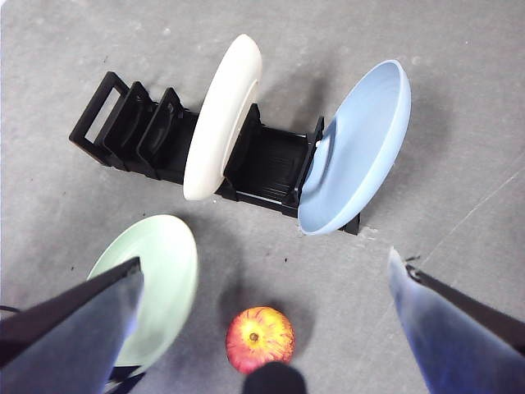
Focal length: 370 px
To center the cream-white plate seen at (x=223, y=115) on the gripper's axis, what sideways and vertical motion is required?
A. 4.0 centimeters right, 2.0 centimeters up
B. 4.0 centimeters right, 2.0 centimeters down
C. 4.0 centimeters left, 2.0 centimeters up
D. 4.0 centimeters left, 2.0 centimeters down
C.
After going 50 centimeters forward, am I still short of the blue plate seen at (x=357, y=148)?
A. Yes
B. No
B.
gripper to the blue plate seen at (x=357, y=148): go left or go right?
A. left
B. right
B.
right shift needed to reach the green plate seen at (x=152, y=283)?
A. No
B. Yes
A.
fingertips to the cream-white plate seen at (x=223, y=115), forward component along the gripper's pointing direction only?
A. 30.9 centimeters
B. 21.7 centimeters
B.
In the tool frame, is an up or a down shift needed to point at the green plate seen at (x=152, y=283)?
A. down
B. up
A.
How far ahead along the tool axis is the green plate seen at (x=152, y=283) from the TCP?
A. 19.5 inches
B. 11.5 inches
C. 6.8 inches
B.
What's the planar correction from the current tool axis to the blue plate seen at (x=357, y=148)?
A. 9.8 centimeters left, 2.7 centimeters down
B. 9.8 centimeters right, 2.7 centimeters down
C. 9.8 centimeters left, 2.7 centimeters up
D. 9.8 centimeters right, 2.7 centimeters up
B.
